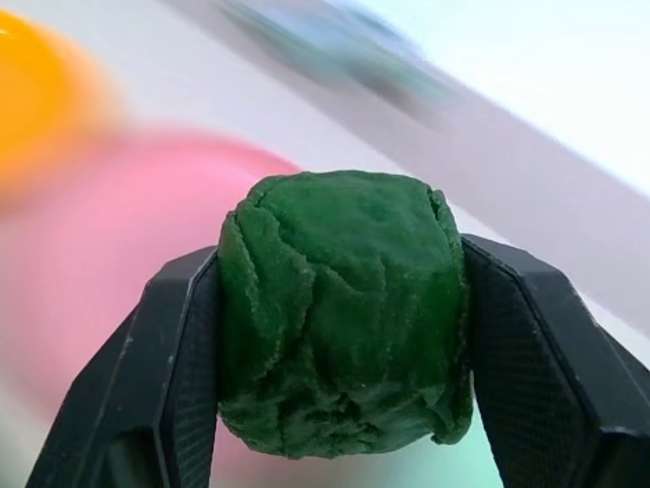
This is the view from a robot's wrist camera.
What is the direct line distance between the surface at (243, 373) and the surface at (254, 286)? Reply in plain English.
I get 1.3 cm.
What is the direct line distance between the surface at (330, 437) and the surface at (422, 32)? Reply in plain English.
I get 55.2 cm.
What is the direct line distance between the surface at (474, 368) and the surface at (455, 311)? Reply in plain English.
I get 1.1 cm.
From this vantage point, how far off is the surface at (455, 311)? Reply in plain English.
Approximately 8.7 cm.
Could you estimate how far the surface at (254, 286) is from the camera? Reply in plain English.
I'd estimate 8.3 cm.
